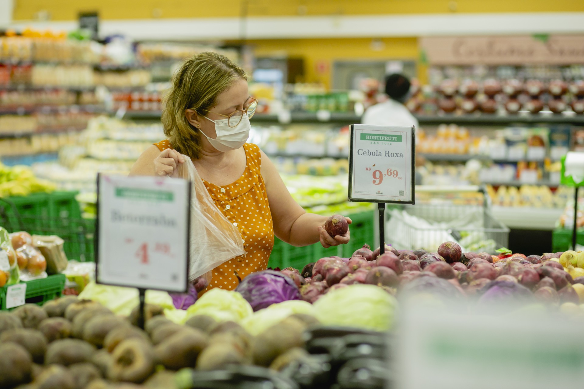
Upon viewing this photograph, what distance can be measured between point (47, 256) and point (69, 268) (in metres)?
0.43

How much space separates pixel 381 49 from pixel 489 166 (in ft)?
29.5

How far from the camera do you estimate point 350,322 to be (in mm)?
1134

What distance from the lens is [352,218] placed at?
153 inches

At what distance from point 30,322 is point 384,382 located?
799 millimetres

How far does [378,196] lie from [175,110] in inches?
33.0

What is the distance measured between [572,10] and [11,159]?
11.6m

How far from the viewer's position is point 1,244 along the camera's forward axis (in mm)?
2342

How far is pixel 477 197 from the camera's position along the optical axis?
357 centimetres

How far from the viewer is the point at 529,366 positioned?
2.42 feet

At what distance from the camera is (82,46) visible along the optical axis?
10.6m

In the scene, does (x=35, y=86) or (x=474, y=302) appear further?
(x=35, y=86)

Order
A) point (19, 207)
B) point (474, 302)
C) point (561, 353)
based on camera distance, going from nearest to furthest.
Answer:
point (561, 353) < point (474, 302) < point (19, 207)

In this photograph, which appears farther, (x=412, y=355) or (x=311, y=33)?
(x=311, y=33)

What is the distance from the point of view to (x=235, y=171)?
218cm

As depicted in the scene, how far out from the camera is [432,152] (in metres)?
5.73

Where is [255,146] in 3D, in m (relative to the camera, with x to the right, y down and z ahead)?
(-0.15, -0.20, 2.32)

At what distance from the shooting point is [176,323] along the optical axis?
4.05ft

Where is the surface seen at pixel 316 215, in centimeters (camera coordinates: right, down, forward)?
(10, 8, 227)

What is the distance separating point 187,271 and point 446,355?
0.56 meters

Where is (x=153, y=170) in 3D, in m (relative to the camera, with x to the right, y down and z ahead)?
(-0.49, -0.09, 2.04)

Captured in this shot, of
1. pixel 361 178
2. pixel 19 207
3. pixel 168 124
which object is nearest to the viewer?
pixel 361 178

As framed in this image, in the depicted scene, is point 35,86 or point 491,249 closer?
point 491,249
